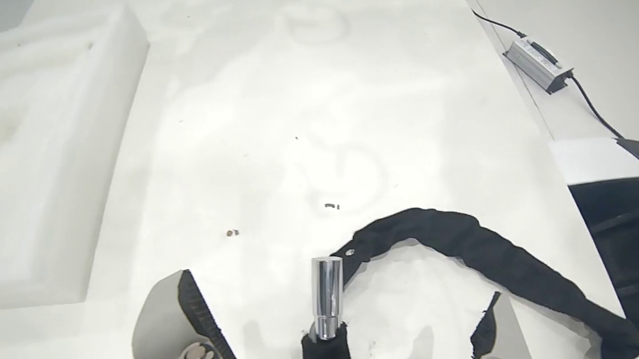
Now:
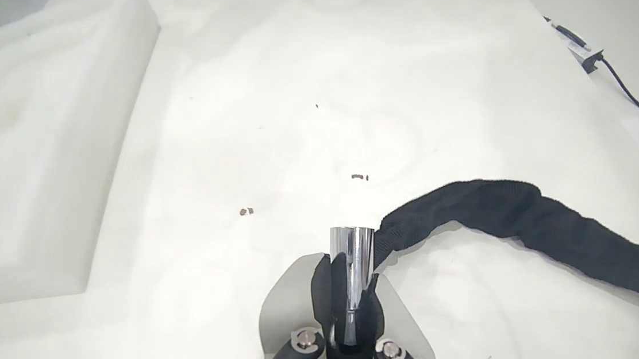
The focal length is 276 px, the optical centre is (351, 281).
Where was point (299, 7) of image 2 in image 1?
[282, 36]
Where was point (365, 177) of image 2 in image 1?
[336, 206]
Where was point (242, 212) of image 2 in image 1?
[229, 233]
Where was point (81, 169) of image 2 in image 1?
[79, 188]
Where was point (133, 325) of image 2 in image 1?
[131, 331]
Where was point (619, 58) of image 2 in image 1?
[588, 76]
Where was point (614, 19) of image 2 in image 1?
[586, 38]
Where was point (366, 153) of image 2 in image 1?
[339, 183]
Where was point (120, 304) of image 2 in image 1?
[118, 312]
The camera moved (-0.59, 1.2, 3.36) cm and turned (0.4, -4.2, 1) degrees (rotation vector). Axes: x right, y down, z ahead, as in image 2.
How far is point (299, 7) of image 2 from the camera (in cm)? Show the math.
In image 1: (282, 36)
Lens distortion: too large to triangulate
Estimated depth ≈ 26.2 cm
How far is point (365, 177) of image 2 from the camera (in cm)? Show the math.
In image 1: (336, 206)
Lens distortion: small
Corrected for the turn = (336, 206) rotated by (-0.4, 4.2, -1) degrees = (355, 208)
Shift in y = 208 - 177 = 31 px
Pixels from centre = 208 - 281 = -73 px
Depth = (focal length * move down - pixels from centre * move ahead) / shift = (276 * 1.2 - (-73) * 3.36) / 31 = (331.2 - (-245.28)) / 31 = 576.48 / 31 = 18.6 cm
